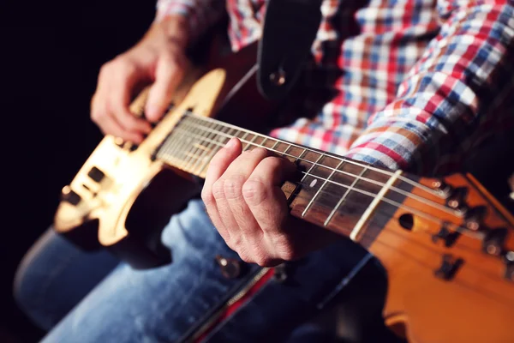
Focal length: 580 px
I need to know which is nearer the camera, the guitar neck or the spot at [499, 291]. Answer in a sentence. Comparing the guitar neck and the spot at [499, 291], the smaller distance from the camera belongs to the spot at [499, 291].
I need to know which is nearer the camera, the spot at [397, 153] or the spot at [271, 47]. Answer in a sentence. Comparing the spot at [397, 153] and the spot at [271, 47], the smaller distance from the camera belongs to the spot at [397, 153].
Measure the straight-line distance from the spot at [271, 47] to the guitar neck @ [314, 184]. (Unit: cm) Answer in a sentence. The direct distance between the spot at [271, 47] and the guitar neck @ [314, 184] works out to 53.1 centimetres.
What is the direct line distance between the spot at [397, 153] and the spot at [490, 71], in cm? Answer in a sentence. The vector from the spot at [397, 153] to the spot at [490, 71] has a length of 26.5 centimetres.
At what distance from the camera does the spot at [490, 71] appear, in cm? Answer in a sentence. The spot at [490, 71] has a depth from the camera of 106.4 centimetres.
